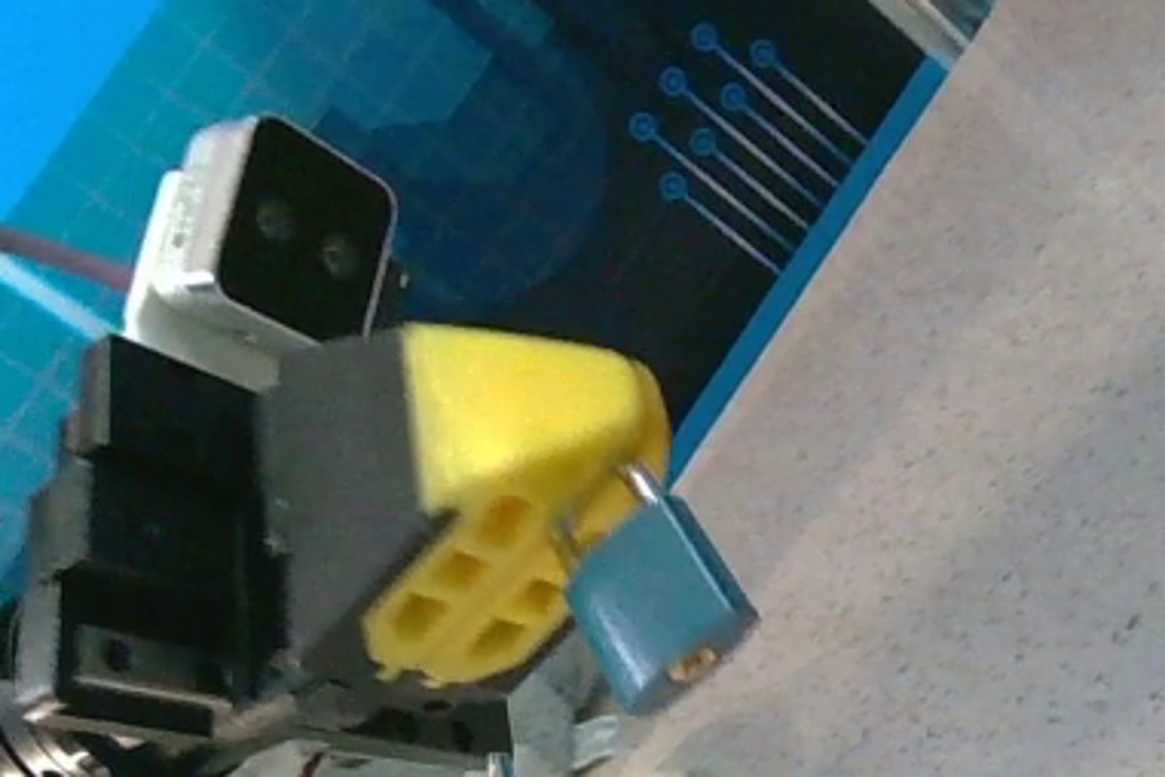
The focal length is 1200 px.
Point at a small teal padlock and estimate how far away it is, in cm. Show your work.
Pixel: (662, 610)
Opposite edges: (582, 630), (712, 544)
Size in pixels = sqrt((712 - 582)^2 + (630 - 544)^2) = 156 px
True size ≈ 2.4 cm
Depth = focal length * true size / size in pixels = 1200 * 2.4 / 156 = 18.5 cm
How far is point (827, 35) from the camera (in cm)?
81.2
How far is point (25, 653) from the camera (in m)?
0.196
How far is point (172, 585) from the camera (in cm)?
20.7
